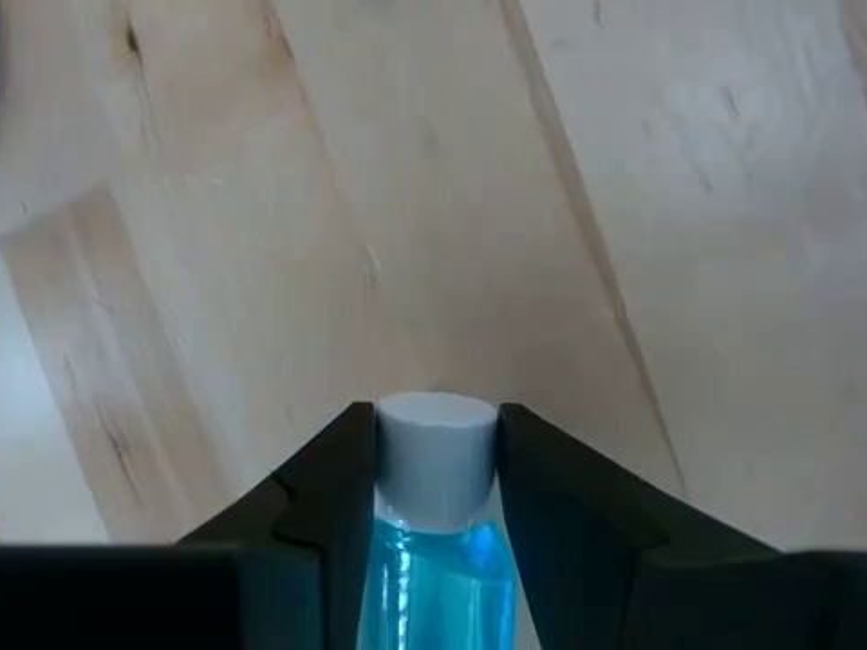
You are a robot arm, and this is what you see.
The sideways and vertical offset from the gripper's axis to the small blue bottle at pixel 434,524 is 0.2 centimetres left and 0.9 centimetres down.
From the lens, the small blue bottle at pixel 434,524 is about 9.7 centimetres away.
